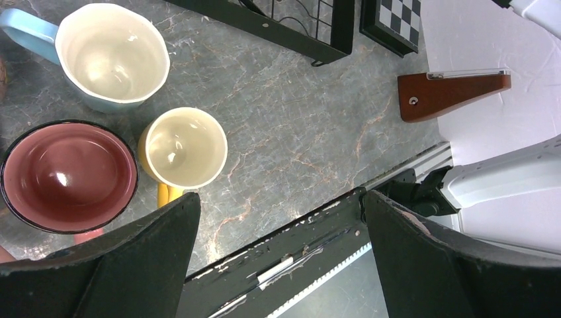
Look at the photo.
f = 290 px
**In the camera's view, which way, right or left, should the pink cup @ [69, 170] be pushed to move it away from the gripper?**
left

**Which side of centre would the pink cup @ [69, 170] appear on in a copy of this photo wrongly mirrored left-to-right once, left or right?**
right

